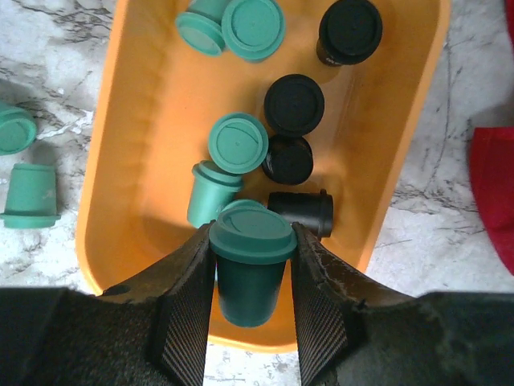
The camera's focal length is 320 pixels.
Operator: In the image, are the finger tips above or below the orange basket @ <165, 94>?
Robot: Below.
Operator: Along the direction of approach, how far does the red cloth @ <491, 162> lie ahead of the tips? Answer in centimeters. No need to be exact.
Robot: ~8 cm.
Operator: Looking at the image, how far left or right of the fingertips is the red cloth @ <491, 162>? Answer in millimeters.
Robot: Right by 170 mm.
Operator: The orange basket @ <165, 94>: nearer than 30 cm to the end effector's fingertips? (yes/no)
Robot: Yes.
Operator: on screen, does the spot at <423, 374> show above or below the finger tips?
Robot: Below.
